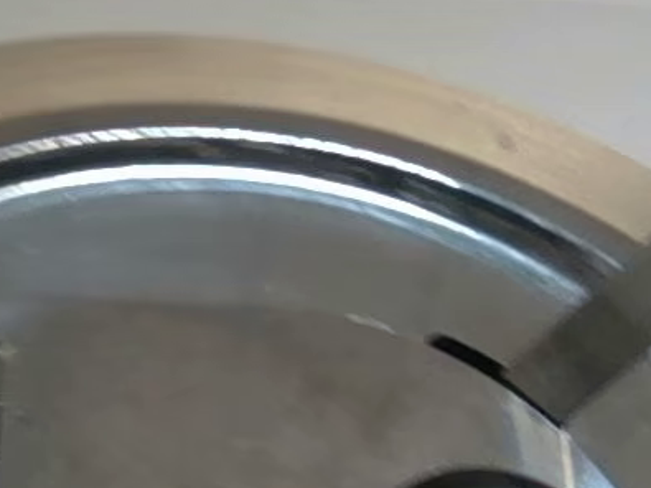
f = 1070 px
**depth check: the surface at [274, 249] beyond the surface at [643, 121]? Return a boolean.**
False

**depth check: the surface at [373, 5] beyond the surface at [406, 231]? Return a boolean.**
True

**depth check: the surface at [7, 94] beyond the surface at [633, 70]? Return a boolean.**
False

